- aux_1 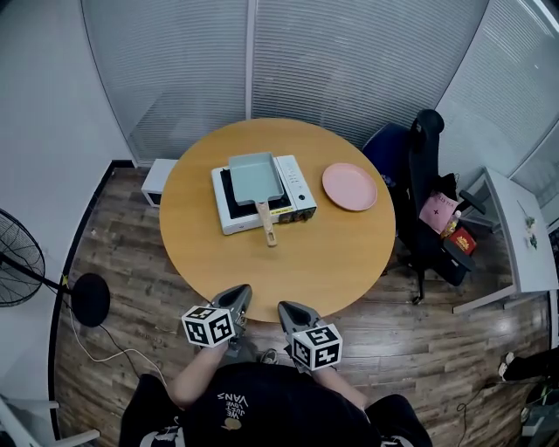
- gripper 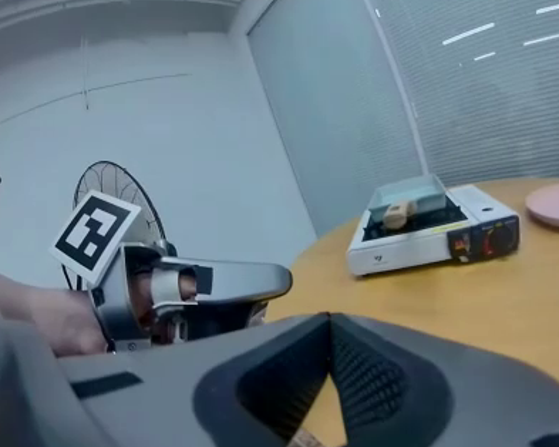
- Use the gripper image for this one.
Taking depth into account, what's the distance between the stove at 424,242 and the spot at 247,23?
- 210.7 centimeters
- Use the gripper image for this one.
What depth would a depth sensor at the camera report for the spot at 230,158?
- 160.0 centimeters
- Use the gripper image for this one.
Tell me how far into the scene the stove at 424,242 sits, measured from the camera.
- 32.5 centimeters
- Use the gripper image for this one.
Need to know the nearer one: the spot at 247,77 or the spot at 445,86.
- The spot at 445,86
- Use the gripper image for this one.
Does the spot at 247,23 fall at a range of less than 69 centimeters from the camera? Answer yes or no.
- No
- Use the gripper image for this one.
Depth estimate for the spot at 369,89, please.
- 95.1 centimeters
